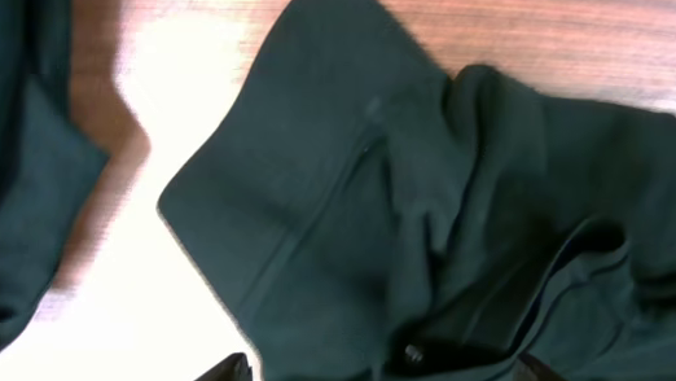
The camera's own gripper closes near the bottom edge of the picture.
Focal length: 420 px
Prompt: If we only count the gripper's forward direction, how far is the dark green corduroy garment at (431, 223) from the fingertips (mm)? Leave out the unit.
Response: 107

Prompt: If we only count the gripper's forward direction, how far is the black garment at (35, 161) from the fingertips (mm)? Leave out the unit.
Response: 77

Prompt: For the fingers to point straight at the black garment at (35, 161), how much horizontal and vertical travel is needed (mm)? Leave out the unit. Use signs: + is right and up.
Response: [-128, 26]

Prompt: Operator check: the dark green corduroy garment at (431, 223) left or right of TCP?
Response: right

